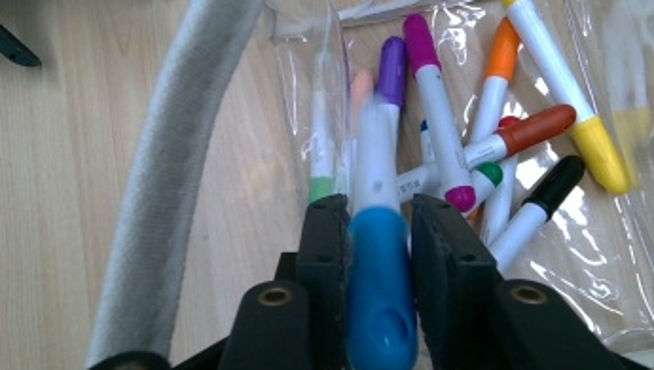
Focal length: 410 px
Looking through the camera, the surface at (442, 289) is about 7.5cm away.
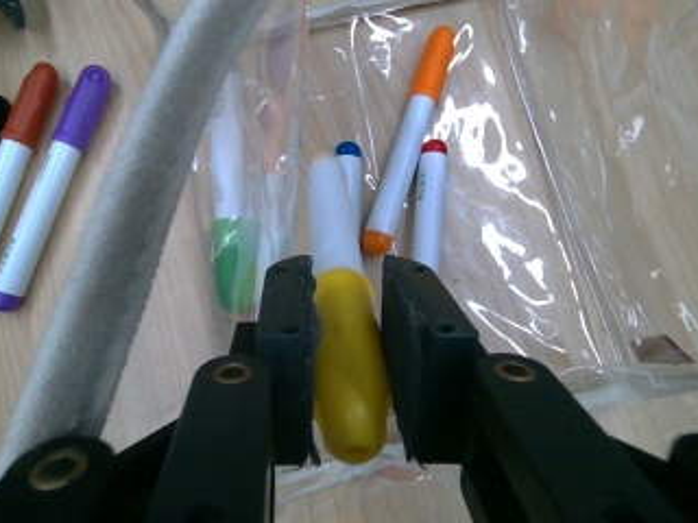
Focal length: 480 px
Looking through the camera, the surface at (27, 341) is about 22.5cm away.
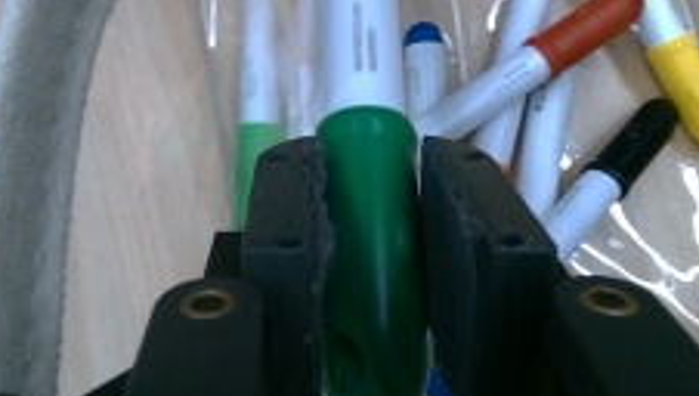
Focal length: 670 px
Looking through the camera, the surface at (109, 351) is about 24.2cm away.
